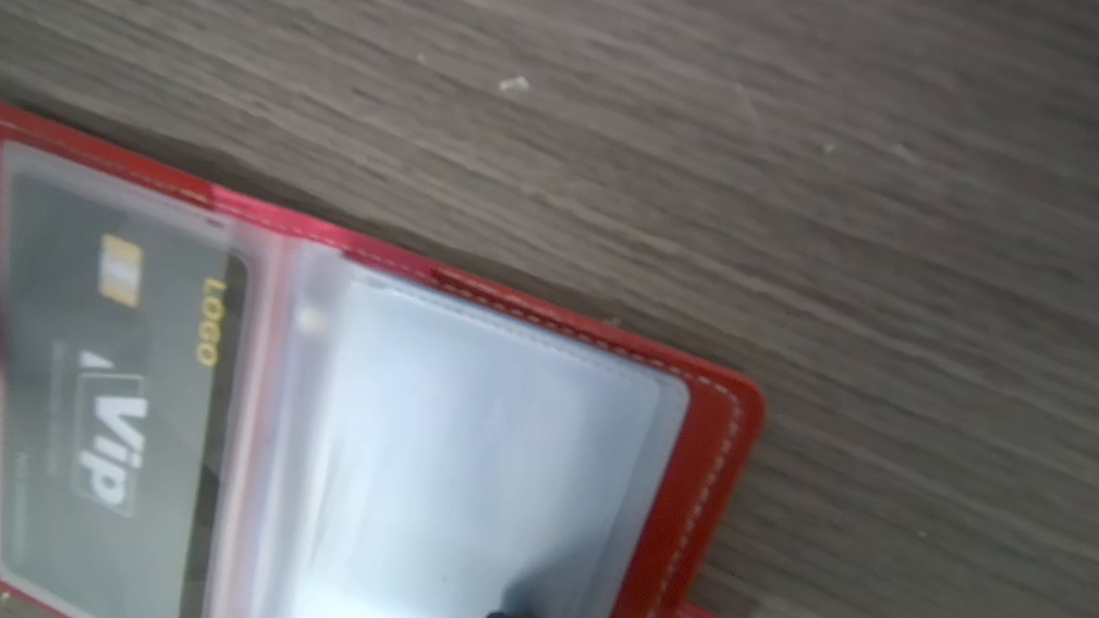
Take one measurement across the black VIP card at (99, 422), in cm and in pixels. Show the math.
True size ≈ 9.0 cm
Endpoints: (75, 613), (130, 186)
Size in pixels = sqrt((130 - 75)^2 + (613 - 186)^2) = 431 px
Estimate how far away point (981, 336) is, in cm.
7.4
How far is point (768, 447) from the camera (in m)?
0.085
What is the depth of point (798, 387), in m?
0.082
